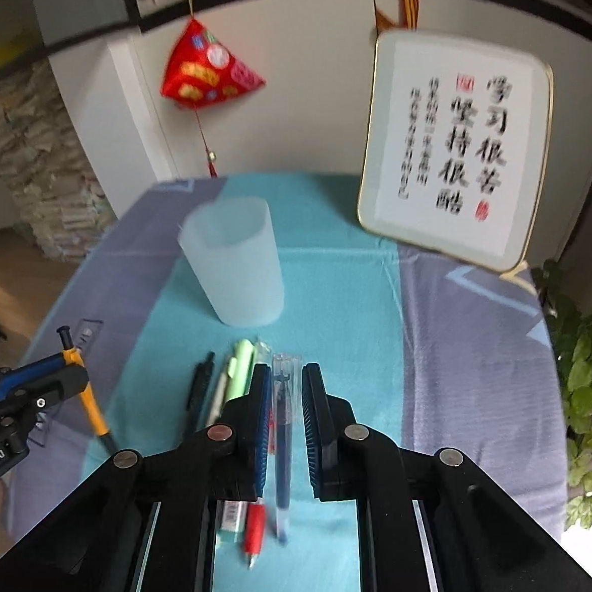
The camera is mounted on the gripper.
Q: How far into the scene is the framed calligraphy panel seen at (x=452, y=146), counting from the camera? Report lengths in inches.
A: roughly 9.9 in
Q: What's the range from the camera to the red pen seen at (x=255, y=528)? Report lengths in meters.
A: roughly 0.159 m
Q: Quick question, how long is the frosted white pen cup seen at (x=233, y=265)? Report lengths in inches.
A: roughly 4.6 in
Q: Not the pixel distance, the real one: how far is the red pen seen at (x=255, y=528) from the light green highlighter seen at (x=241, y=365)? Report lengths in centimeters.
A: roughly 12.8 cm
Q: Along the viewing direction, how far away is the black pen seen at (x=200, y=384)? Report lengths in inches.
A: roughly 9.6 in
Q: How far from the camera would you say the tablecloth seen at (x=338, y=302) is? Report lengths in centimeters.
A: roughly 28.4 cm
